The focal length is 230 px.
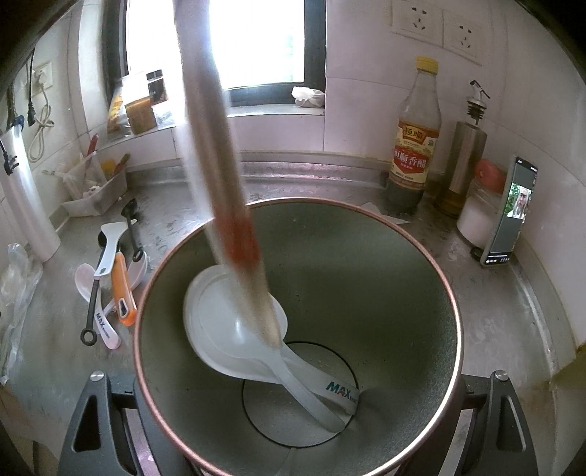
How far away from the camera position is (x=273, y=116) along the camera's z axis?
1.064ft

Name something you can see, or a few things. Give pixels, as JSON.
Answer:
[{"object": "pot", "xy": [421, 278]}, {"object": "white rice paddles", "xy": [234, 337]}, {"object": "counter", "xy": [494, 329]}]

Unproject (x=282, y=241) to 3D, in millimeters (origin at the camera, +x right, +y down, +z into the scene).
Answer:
(-8, -8, 126)

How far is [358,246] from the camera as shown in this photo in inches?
4.56

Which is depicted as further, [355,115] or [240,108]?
[240,108]

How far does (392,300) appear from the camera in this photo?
11.0 centimetres

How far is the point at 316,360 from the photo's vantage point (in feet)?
0.486

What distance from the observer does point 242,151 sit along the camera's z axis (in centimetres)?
37.1

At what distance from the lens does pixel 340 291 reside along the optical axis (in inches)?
5.17

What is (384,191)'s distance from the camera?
0.364 meters

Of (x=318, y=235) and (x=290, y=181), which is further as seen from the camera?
(x=290, y=181)

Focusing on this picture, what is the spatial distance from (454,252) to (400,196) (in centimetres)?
12.0

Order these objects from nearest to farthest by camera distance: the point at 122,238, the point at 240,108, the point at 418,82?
the point at 418,82, the point at 122,238, the point at 240,108

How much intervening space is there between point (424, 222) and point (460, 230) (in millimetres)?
63

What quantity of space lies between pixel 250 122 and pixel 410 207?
303mm

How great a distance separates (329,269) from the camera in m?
0.128

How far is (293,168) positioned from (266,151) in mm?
57

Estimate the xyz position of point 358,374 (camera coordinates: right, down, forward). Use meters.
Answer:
(0.041, 0.078, 0.132)
